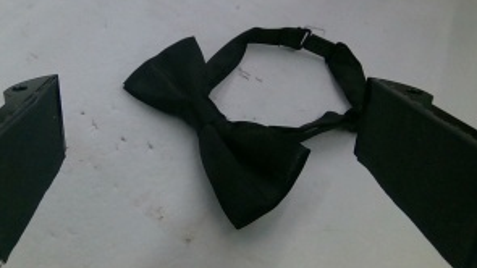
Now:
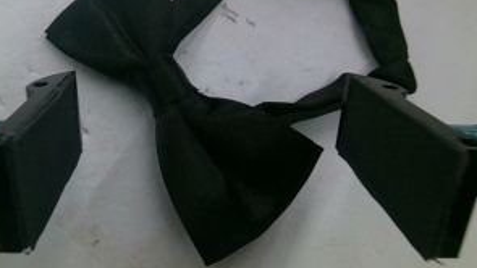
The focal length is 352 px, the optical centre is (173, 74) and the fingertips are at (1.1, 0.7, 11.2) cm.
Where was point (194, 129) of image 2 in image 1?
[225, 139]
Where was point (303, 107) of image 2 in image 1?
[302, 130]
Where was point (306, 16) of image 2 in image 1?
[298, 76]
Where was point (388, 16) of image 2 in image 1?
[356, 73]
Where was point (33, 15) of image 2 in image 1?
[114, 73]
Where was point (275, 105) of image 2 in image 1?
[282, 128]
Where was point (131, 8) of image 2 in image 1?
[179, 68]
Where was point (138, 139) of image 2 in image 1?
[187, 152]
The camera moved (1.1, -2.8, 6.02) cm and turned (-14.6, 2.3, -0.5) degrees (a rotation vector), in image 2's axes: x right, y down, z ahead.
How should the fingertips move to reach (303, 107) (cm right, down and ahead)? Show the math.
Match in image 1: (302, 130)
Lens distortion: small
Corrected for the turn = (302, 130) rotated by (14.6, -2.3, 0.5) degrees = (285, 41)
Shift in y = 41 - 107 = -66 px
Pixels from centre = 41 - 74 = -33 px
Depth = (focal length · move down - pixels from centre · move ahead) / shift = (352 · (-2.8) - (-33) · 6.02) / (-66) = (-985.6 - (-198.66)) / (-66) = -786.94 / (-66) = 11.9 cm
Right of the camera = (x - centre x) · depth / focal length = (303 - 173) · 11.9 / 352 = 4.4 cm
Down from the camera = (y - centre y) · depth / focal length = (107 - 74) · 11.9 / 352 = 1.1 cm
From the fingertips = (right, down, depth) - fingertips = (4.4, 1.1, 11.9) - (1.1, 0.7, 11.2) = (3.3, 0.4, 0.7) cm
Between the fingers? maybe
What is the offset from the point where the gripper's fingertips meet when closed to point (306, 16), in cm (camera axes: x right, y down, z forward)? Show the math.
Match in image 1: (298, 76)
Lens distortion: small
Corrected for the turn = (298, 76) rotated by (14.6, -2.3, 0.5) degrees = (286, -14)
Shift in y = -14 - 16 = -30 px
Pixels from centre = -14 - 74 = -88 px
Depth = (focal length · move down - pixels from centre · move ahead) / shift = (352 · (-2.8) - (-88) · 6.02) / (-30) = (-985.6 - (-529.76)) / (-30) = -455.84 / (-30) = 15.2 cm
Right of the camera = (x - centre x) · depth / focal length = (306 - 173) · 15.2 / 352 = 5.7 cm
Down from the camera = (y - centre y) · depth / focal length = (16 - 74) · 15.2 / 352 = -2.5 cm
From the fingertips = (right, down, depth) - fingertips = (5.7, -2.5, 15.2) - (1.1, 0.7, 11.2) = (4.6, -3.2, 4.0) cm
Between the fingers? no
